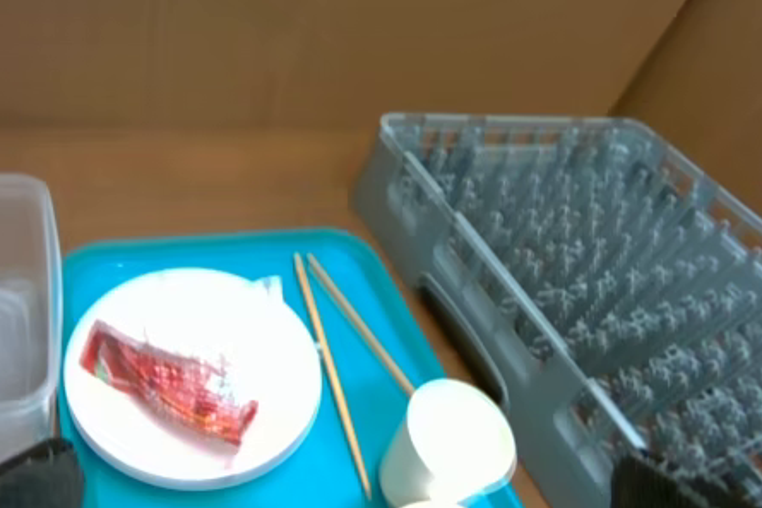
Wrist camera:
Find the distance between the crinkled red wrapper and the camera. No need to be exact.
40 cm.
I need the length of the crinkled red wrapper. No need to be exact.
13 cm.
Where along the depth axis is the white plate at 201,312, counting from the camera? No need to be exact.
47 cm.
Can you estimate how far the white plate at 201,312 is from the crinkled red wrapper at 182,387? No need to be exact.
8 cm.
